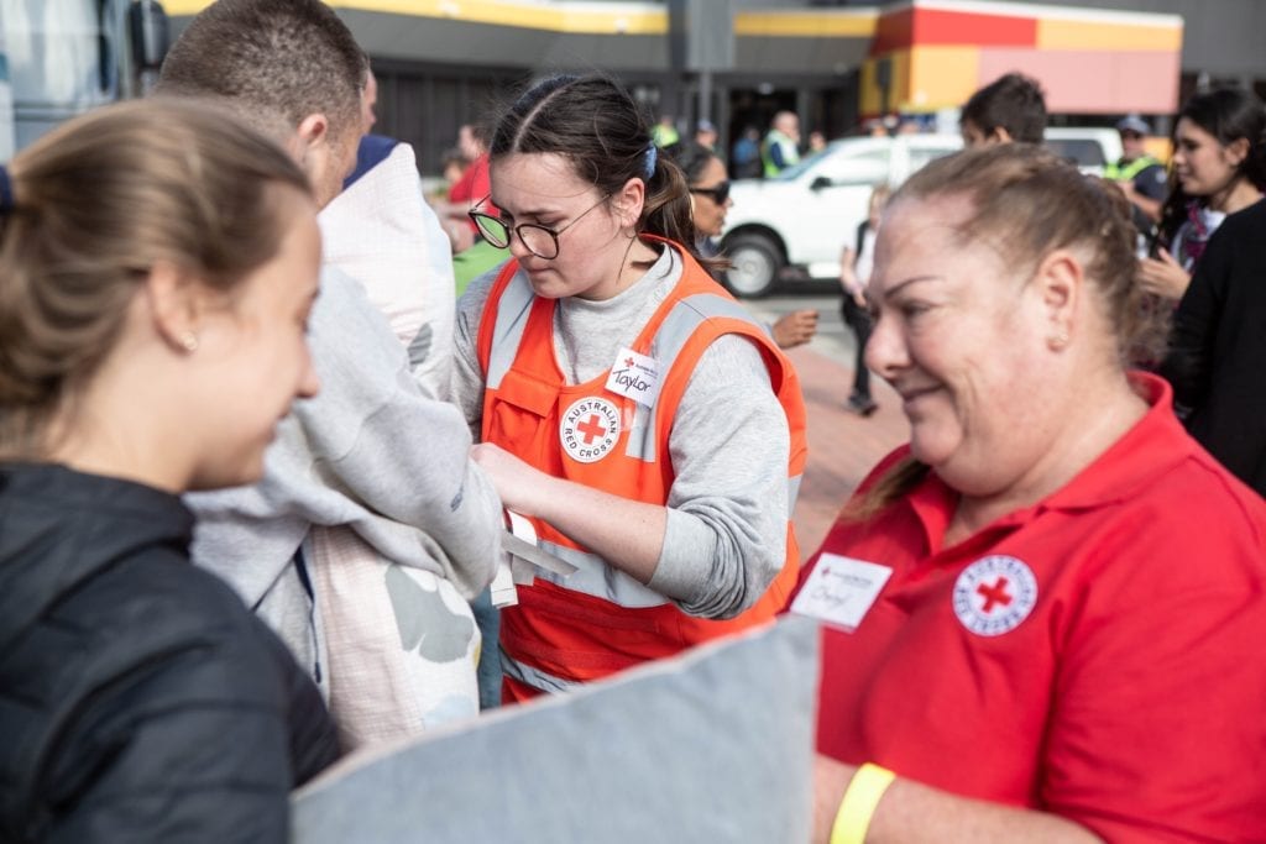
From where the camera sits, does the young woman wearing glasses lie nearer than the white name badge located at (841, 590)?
no

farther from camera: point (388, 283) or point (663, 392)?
point (663, 392)

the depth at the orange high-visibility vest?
approximately 2.16 m

